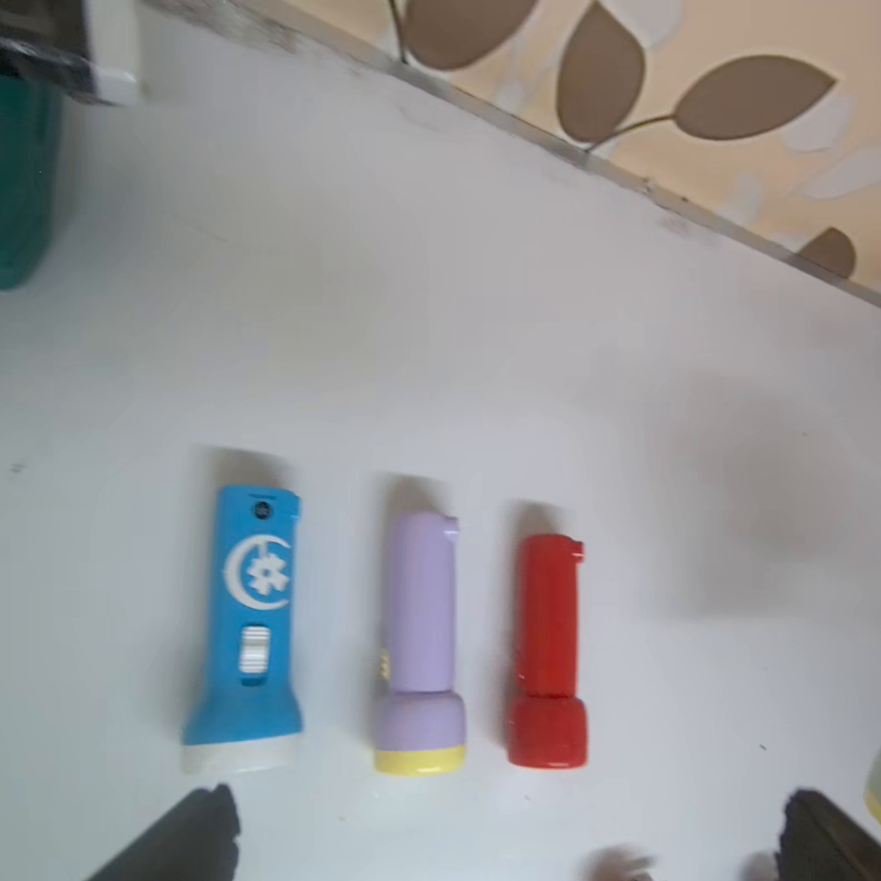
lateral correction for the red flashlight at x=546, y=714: right
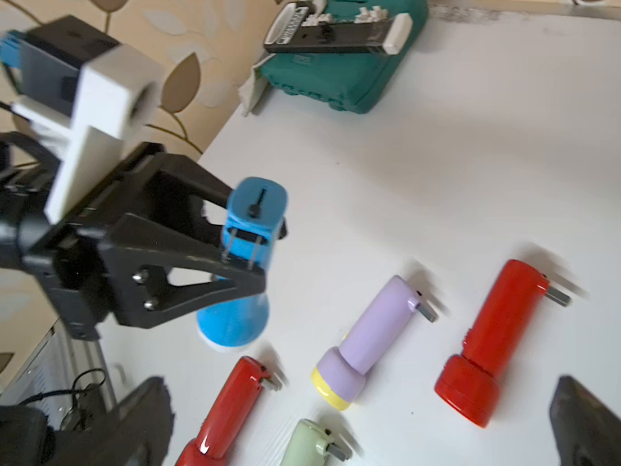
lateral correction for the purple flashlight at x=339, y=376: left
